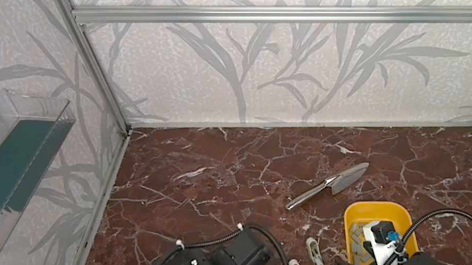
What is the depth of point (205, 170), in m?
1.129
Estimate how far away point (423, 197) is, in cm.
107.4
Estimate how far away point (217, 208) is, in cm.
104.6
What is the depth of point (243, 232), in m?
0.607
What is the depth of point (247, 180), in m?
1.103
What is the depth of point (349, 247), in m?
0.899
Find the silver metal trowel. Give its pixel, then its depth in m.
(339, 182), 1.086 m
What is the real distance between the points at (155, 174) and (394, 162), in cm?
70.8
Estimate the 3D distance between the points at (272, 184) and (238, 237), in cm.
49.4
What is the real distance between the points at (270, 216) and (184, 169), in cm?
30.5
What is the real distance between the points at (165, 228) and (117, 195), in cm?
18.7
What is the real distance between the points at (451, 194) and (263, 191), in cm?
53.0
